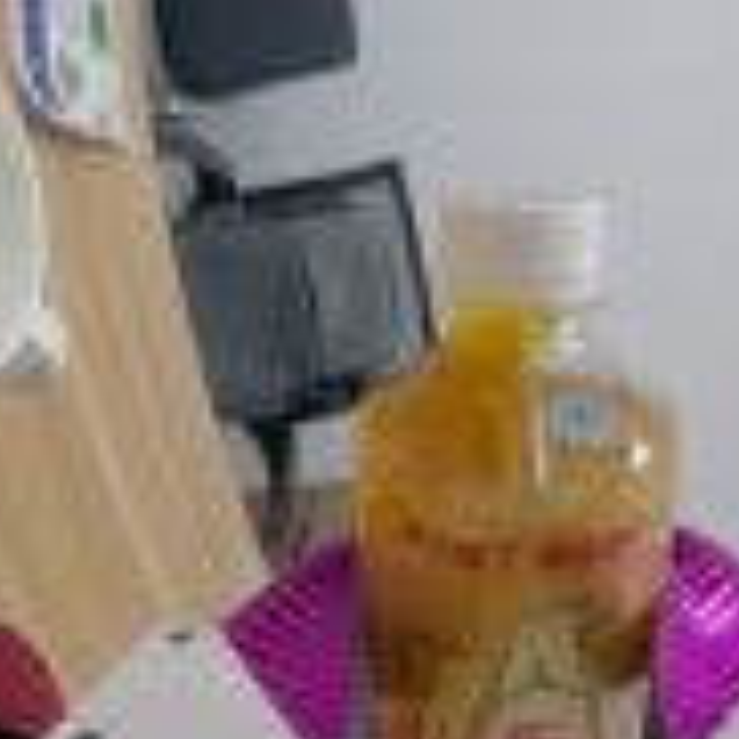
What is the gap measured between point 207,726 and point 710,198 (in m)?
1.740

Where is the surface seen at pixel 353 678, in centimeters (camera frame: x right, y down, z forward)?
(-0.4, 4.5, 9.7)

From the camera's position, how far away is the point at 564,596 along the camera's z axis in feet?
0.314

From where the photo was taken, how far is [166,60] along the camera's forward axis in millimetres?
1244

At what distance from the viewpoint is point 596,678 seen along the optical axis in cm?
10.2

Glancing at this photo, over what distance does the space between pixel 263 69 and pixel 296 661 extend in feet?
4.409

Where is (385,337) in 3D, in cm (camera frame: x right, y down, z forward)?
(2.5, -5.2, 115.1)

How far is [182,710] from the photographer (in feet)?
0.276

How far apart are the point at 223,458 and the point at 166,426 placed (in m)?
0.107

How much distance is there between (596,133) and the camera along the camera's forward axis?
4.970ft

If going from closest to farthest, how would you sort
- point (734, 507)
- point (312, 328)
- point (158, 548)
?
point (158, 548) < point (312, 328) < point (734, 507)

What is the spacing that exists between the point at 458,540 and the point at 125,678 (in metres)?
0.053

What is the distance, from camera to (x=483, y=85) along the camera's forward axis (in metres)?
1.504

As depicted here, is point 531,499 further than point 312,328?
No

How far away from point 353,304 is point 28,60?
2.644 feet

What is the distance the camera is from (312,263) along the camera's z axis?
1.113m

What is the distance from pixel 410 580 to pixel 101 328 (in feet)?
1.256

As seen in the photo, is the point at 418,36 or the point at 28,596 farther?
the point at 418,36

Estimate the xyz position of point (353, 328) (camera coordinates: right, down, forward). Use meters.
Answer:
(-0.027, -0.063, 1.136)

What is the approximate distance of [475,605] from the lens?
0.099 meters

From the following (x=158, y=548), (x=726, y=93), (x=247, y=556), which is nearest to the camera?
(x=158, y=548)

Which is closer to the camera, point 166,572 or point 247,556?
point 166,572

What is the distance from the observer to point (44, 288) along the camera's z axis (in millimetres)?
376
